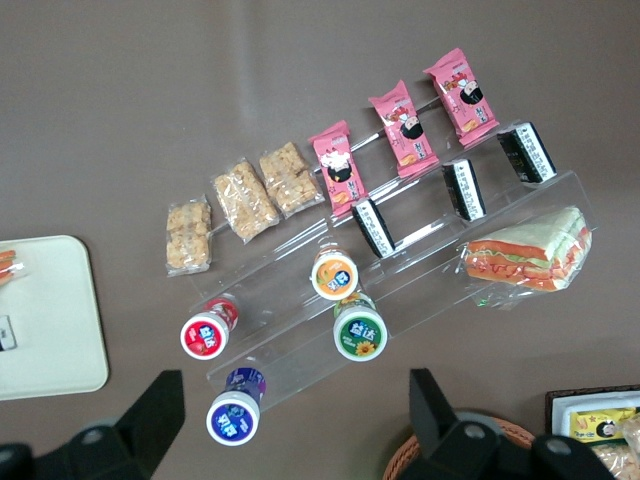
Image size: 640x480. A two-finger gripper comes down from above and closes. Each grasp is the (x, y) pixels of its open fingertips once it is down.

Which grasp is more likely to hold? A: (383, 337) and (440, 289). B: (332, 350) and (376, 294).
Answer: B

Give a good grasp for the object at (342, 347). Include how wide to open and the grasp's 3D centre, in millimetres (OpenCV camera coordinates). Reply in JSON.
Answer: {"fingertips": [[320, 332], [379, 293]], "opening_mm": 78, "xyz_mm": [28, 80, 427]}

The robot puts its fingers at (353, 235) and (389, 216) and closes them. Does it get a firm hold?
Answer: Yes

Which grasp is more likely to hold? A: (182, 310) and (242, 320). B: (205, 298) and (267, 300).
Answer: A

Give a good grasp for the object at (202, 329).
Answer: [[187, 310], [234, 346]]

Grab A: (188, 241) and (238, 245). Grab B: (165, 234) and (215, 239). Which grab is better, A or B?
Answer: B

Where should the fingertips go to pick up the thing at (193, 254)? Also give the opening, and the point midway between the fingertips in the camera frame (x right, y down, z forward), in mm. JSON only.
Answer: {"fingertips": [[163, 239], [217, 233]], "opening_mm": 84, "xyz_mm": [-206, -6, 593]}

